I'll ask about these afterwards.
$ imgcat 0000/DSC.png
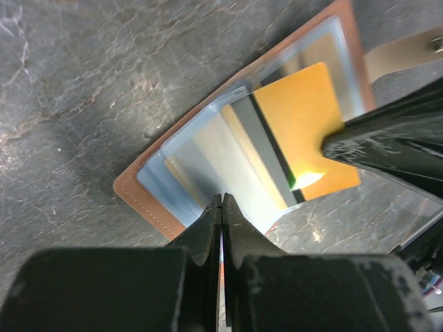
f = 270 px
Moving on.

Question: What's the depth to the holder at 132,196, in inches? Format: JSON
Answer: {"estimate_in": 5.3}

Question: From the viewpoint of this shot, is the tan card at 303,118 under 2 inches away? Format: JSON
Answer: {"estimate": false}

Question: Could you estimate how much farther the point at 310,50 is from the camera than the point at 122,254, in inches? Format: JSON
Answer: {"estimate_in": 4.8}

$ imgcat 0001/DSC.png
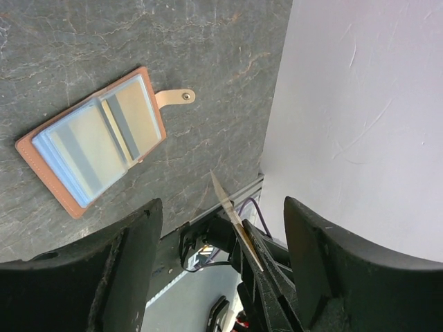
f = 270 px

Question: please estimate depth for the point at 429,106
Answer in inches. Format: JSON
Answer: {"estimate_in": 23.6}

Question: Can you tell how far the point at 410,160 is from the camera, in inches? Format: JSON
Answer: {"estimate_in": 25.2}

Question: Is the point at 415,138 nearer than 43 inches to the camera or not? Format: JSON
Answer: {"estimate": true}

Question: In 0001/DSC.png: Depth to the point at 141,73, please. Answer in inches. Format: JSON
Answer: {"estimate_in": 12.3}

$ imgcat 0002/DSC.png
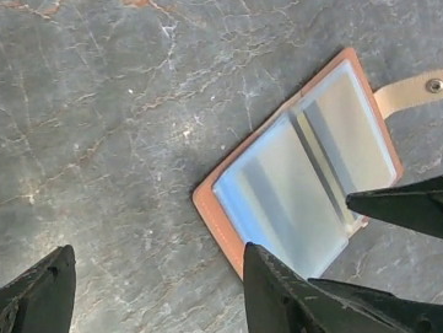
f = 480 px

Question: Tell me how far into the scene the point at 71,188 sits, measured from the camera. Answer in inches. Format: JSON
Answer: {"estimate_in": 8.5}

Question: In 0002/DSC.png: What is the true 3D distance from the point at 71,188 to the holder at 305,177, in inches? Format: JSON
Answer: {"estimate_in": 5.7}

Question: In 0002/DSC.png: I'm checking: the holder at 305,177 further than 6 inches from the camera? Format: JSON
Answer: {"estimate": true}

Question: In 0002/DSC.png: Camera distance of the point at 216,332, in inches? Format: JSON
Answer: {"estimate_in": 10.5}

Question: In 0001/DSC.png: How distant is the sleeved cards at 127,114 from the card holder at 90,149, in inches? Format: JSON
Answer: {"estimate_in": 2.3}

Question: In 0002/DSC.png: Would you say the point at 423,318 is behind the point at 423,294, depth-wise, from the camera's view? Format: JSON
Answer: {"estimate": false}

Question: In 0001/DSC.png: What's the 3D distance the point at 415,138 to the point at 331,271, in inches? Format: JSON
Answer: {"estimate_in": 27.2}

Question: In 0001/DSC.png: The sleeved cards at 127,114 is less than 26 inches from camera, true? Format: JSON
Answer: {"estimate": true}

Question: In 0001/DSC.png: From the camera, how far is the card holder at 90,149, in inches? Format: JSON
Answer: {"estimate_in": 11.0}

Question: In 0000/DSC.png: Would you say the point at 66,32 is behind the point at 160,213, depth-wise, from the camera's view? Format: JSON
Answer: {"estimate": false}

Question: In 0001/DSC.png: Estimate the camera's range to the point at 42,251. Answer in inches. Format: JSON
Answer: {"estimate_in": 10.9}

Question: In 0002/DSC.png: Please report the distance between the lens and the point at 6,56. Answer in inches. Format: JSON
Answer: {"estimate_in": 7.8}

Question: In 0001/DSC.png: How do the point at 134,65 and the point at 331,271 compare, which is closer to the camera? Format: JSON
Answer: {"estimate": "point at 331,271"}

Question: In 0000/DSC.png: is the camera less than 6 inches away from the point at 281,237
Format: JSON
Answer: {"estimate": false}

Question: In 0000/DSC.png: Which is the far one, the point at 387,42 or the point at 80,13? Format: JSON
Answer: {"estimate": "point at 387,42"}

